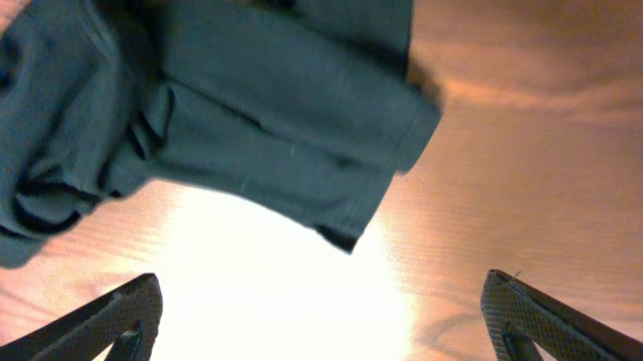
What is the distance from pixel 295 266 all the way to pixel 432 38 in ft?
0.719

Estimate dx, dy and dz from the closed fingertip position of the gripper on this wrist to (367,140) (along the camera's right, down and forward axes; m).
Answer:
(0.039, -0.065, 0.163)

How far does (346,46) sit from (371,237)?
0.158 m

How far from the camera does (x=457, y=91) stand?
251 mm

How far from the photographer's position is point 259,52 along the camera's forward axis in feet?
0.836

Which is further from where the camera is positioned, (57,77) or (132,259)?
(132,259)

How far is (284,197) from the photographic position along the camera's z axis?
0.279 meters

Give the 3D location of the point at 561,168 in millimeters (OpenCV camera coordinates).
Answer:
(194, -8, 258)

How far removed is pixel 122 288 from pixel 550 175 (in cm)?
29.7

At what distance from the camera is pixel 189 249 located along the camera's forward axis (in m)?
0.299

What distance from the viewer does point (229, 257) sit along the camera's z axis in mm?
297

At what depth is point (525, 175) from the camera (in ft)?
0.857

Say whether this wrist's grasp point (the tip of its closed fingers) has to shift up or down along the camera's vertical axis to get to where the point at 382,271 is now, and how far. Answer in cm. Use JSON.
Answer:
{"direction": "down", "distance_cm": 4.7}

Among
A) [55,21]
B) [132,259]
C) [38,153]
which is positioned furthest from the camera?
[132,259]

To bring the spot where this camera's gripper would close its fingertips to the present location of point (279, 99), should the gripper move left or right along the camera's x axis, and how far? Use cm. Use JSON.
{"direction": "left", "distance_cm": 3.1}

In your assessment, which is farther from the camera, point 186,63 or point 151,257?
point 151,257

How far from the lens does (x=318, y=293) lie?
11.76 inches

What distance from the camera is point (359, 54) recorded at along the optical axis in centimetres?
24.8

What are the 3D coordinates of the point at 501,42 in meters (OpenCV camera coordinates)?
(0.137, -0.102, 0.241)

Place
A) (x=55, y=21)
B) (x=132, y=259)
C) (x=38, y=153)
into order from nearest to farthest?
(x=55, y=21)
(x=38, y=153)
(x=132, y=259)

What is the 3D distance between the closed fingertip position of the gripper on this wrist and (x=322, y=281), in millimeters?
209

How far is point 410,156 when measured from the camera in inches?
10.33

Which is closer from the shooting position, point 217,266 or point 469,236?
point 469,236

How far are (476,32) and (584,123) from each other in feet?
0.361

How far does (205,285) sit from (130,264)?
0.075m

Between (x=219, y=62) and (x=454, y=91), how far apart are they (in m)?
0.186

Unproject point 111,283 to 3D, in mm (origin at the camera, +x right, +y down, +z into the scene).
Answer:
(-201, 102, 314)
